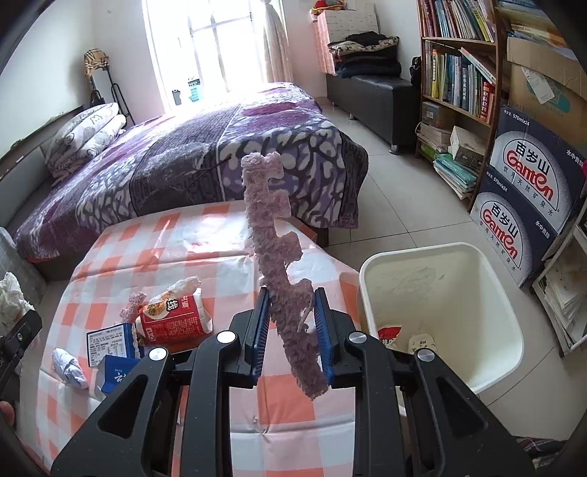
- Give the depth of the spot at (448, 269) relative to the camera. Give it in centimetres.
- 32 centimetres
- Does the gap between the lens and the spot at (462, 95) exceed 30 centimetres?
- yes
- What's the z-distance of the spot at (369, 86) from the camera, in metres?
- 1.02 metres
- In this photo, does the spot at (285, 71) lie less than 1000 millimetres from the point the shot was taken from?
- no
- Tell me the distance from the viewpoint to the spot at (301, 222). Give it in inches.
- 21 inches
